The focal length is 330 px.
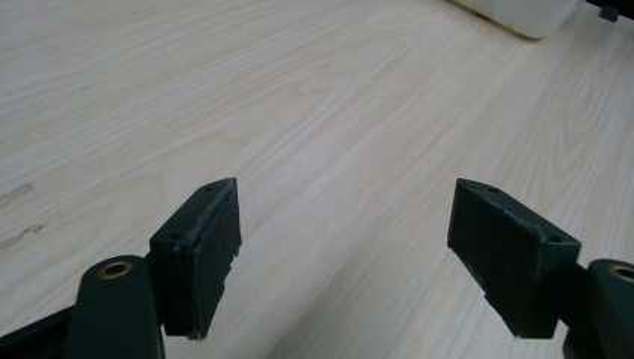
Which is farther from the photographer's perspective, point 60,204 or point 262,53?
point 262,53

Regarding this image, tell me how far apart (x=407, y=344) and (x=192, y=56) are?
241mm

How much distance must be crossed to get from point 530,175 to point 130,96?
27.6 centimetres

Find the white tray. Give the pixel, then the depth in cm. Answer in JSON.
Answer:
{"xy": [525, 17], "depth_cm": 33.9}

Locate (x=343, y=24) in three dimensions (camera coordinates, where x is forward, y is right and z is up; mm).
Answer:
(311, 25, 149)

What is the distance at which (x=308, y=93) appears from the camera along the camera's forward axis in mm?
242

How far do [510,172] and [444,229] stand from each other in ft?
0.25

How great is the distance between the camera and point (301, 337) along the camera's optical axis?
0.14 meters

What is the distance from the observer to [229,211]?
8.9 centimetres

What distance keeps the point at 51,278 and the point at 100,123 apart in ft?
0.32

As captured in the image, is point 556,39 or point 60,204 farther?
point 556,39

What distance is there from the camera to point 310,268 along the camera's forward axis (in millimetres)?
161

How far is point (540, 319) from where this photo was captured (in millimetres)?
71

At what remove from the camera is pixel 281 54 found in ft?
0.88

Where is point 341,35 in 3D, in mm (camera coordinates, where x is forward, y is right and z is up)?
(300, 23, 134)

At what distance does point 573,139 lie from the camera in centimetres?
25.5

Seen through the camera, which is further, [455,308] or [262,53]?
[262,53]

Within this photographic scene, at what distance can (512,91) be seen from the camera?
0.28 meters
